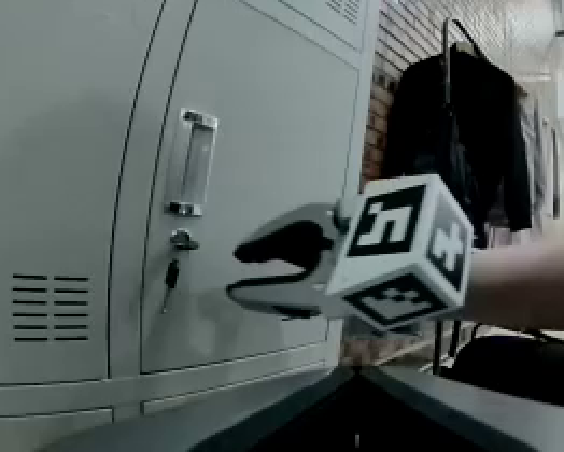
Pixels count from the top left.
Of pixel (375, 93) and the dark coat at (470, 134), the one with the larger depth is pixel (375, 93).
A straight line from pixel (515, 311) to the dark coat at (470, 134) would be 85.3 centimetres long.
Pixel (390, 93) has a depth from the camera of 121.6 centimetres.
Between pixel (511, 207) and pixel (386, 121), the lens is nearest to pixel (511, 207).
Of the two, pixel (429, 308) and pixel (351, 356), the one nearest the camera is pixel (429, 308).
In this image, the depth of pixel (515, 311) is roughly 23.1 centimetres.
